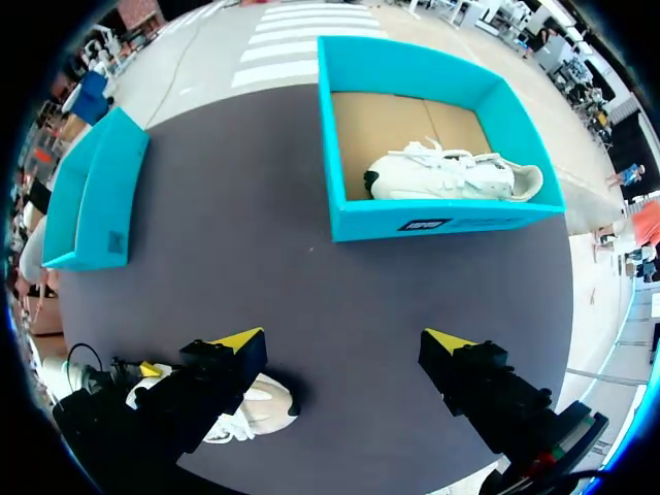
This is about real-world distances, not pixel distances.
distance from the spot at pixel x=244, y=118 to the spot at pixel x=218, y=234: 8.9 inches.
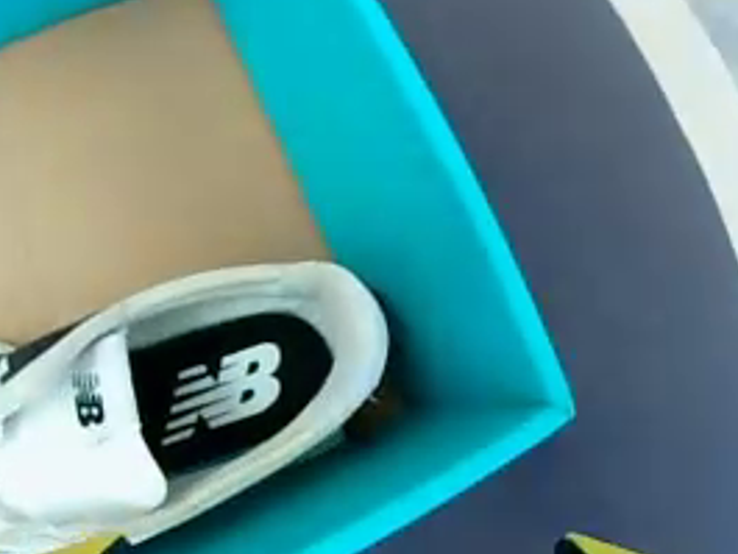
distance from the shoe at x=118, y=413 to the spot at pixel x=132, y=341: 1.7 inches.
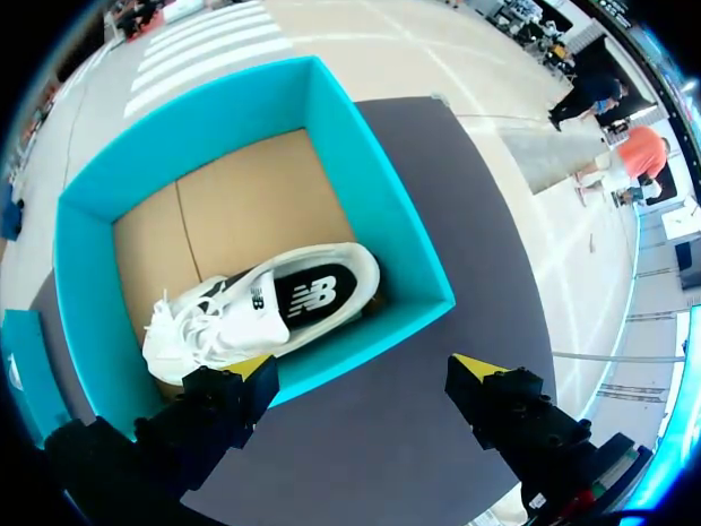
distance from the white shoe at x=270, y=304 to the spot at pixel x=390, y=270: 5.2 inches.
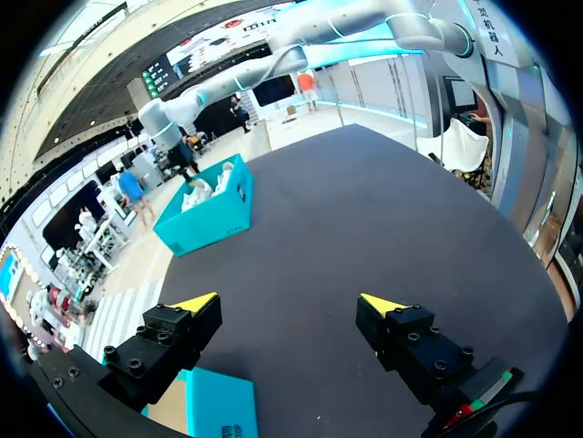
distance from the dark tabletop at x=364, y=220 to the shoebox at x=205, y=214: 16.5 inches.
